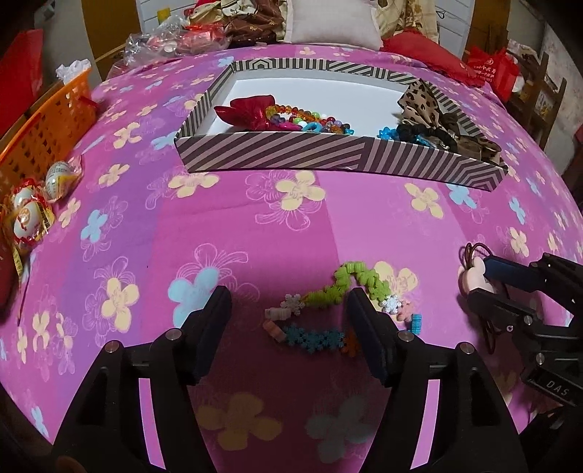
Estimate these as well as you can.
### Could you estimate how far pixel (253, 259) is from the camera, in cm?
The camera is 13.8 cm from pixel (253, 259).

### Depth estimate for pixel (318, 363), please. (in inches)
4.2 in, roughly.

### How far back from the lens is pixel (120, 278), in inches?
The camera is 5.1 in from pixel (120, 278).

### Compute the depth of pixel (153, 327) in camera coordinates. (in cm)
It's 11.3 cm away.

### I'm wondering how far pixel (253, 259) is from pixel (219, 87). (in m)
approx 0.229 m

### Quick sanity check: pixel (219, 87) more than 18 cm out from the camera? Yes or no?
yes

